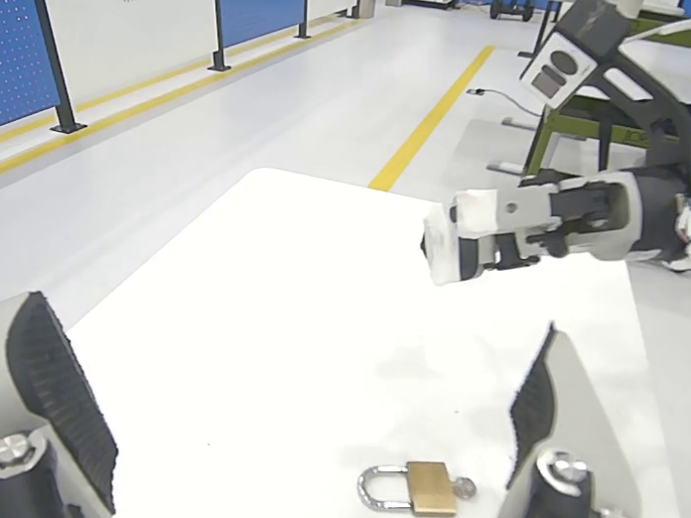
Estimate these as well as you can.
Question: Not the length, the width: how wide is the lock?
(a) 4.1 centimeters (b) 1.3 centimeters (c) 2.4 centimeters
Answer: a

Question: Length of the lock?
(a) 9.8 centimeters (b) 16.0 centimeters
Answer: a

